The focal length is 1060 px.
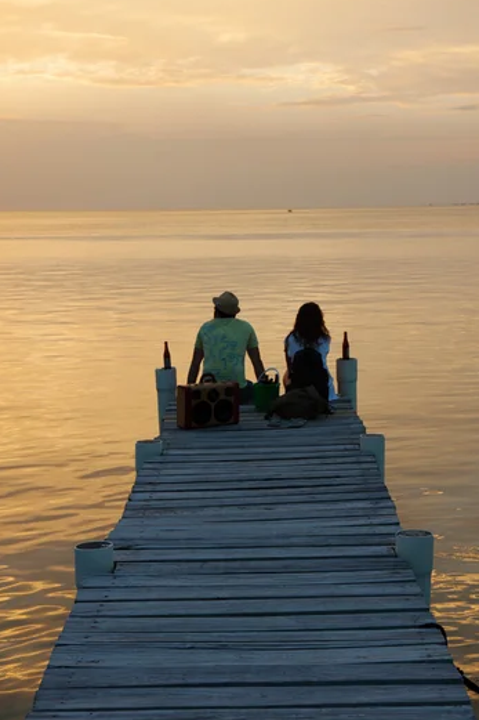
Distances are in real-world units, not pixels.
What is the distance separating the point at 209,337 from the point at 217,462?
2418 millimetres

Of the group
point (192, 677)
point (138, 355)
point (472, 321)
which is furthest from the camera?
point (472, 321)

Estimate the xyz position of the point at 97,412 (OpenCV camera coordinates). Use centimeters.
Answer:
(-274, 101, 2035)

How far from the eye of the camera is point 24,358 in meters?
27.7

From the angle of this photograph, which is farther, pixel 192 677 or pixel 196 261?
pixel 196 261

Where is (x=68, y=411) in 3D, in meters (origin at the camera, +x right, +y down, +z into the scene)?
(-3.32, 0.99, 20.54)

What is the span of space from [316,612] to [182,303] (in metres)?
35.0

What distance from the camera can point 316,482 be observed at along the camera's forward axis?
10.1 m

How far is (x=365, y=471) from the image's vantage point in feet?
34.2

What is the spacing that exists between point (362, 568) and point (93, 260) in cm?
7165

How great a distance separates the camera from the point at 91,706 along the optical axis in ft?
18.3

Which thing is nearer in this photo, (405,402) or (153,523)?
(153,523)

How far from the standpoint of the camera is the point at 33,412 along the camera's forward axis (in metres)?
20.5

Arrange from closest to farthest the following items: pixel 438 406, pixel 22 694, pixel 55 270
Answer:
pixel 22 694 < pixel 438 406 < pixel 55 270

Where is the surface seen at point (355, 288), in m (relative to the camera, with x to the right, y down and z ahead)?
(5.29, -3.28, 48.11)

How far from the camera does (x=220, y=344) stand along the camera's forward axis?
13.1m

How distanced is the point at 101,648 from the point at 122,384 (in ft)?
56.7

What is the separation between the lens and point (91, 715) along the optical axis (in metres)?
5.49

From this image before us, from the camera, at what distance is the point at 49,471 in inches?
623

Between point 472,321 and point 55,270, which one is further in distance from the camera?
point 55,270

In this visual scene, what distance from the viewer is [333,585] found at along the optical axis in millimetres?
7331

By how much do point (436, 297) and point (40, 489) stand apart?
1197 inches

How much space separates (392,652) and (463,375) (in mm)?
18063
